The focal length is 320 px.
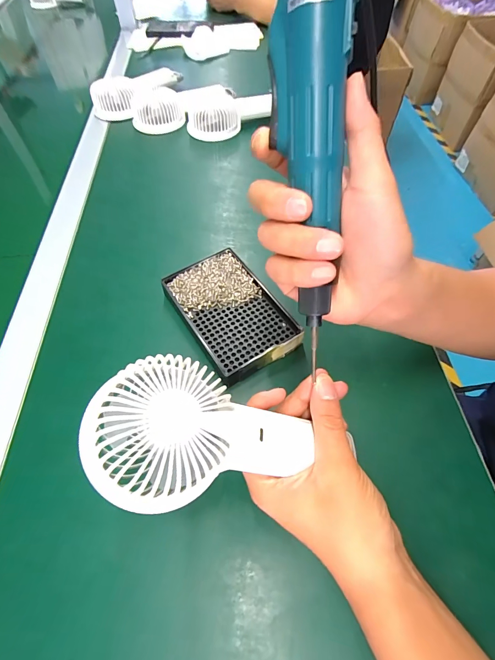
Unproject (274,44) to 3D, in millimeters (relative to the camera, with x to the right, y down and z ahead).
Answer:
(15, -161, 180)

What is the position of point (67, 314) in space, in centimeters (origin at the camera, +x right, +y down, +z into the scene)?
(-19.2, -1.7, 34.2)

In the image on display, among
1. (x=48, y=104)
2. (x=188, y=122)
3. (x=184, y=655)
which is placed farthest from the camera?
(x=48, y=104)

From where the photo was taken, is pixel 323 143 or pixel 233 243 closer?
pixel 323 143

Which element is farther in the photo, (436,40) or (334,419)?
(436,40)

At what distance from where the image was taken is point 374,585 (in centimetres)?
17.8

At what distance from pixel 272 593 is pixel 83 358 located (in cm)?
25.4

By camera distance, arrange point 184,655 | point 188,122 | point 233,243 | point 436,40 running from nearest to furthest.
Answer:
point 184,655 → point 233,243 → point 188,122 → point 436,40

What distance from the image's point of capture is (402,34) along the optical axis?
201.9 centimetres

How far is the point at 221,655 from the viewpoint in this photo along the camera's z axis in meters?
0.21

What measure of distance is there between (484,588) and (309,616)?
4.74 inches

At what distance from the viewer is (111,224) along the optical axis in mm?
422

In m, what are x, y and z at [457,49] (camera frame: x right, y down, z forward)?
(1.024, -1.366, 1.561)

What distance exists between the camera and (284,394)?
233 mm

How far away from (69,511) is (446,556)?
278 mm

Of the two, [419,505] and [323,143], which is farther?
[419,505]

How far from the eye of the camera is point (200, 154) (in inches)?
20.05

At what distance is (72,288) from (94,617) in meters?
0.30

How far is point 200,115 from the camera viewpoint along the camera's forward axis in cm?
51.3

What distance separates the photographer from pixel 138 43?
76.7 cm

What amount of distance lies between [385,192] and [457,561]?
25.3 centimetres

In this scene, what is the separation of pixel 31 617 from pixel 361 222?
338 mm

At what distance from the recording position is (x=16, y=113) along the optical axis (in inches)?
55.05
